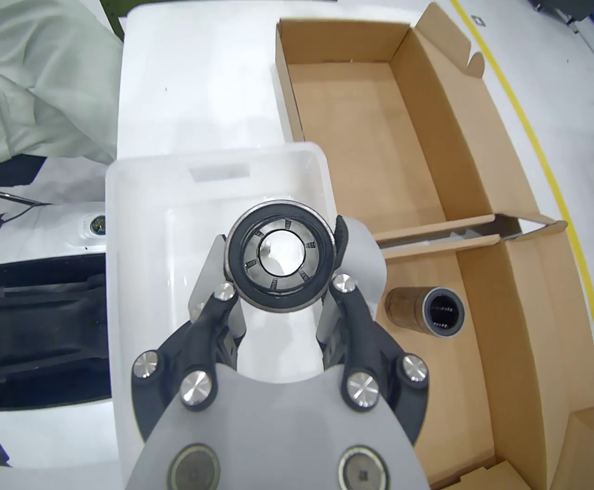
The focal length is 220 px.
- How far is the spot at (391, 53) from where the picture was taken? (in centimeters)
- The spot at (391, 53) sits about 36.0 cm away.
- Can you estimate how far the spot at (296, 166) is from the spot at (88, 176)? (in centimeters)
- Straight line: 99.6 cm.
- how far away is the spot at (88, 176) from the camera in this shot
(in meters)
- It's about 0.822 m away.
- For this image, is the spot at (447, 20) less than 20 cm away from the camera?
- no
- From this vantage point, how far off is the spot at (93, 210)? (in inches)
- Depth: 18.9 in.
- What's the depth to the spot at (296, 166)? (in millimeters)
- I'd estimate 239 mm.
